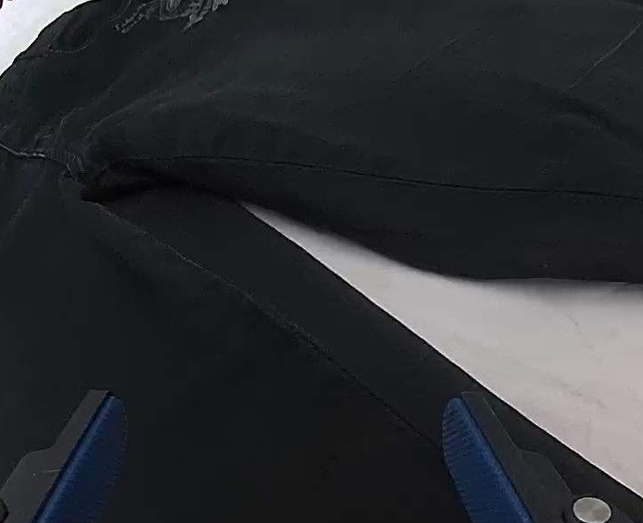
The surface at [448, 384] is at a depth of 16.4cm.
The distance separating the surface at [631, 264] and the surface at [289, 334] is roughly 12.4cm.
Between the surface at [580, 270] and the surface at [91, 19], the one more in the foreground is the surface at [580, 270].
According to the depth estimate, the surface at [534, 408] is 15.2cm from the camera.
